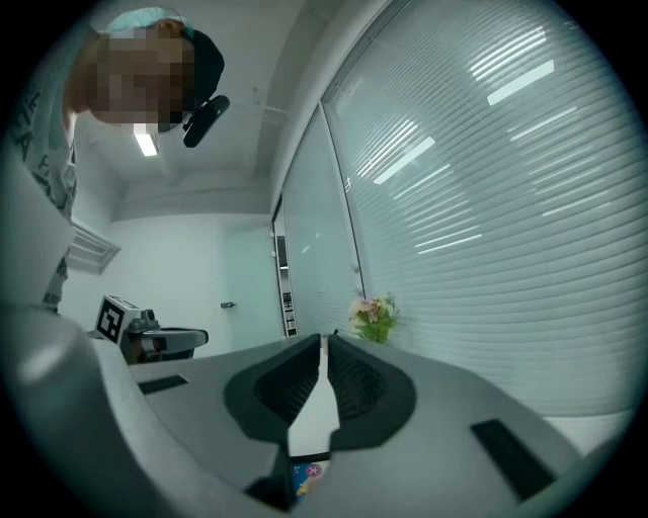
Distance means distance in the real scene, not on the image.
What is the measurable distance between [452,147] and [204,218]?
2.995 meters

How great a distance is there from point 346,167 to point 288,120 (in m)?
1.741

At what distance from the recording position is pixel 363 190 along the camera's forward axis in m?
0.565

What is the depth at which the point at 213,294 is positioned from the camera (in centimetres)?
191.2

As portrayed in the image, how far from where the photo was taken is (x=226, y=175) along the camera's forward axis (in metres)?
2.380

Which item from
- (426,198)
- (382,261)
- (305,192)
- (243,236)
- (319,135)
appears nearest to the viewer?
(426,198)

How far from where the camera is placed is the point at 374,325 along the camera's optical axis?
1.308 feet

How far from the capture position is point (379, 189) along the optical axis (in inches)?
19.65

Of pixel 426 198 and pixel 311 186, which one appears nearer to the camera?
pixel 426 198

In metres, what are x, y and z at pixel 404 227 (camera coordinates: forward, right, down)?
(0.427, 0.235, -0.098)

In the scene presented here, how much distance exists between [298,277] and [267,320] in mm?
1301

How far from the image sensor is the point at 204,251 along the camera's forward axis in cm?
198.5

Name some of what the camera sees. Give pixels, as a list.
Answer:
- package [307,476]

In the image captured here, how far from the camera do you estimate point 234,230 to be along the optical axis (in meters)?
2.253

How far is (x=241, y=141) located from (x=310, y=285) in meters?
2.604

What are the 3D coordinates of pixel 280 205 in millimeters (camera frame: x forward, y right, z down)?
(2090, -665, -779)

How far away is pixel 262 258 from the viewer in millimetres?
2342

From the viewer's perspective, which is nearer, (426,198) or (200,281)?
(426,198)
